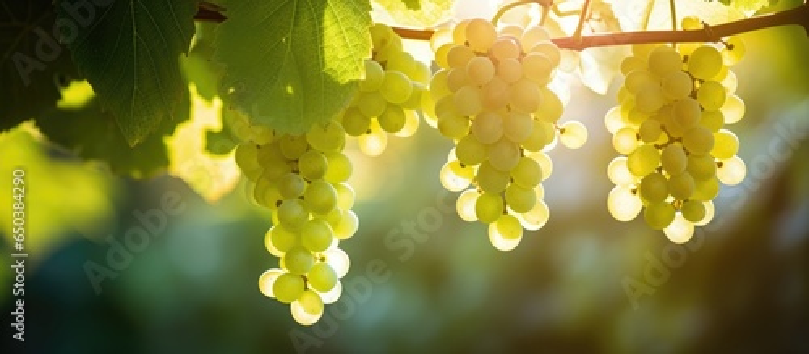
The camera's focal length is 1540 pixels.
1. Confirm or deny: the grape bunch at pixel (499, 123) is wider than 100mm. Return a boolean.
false
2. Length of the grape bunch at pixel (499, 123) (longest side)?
126mm
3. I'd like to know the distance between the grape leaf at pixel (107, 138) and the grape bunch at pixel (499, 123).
392mm
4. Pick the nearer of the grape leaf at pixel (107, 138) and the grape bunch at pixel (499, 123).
the grape bunch
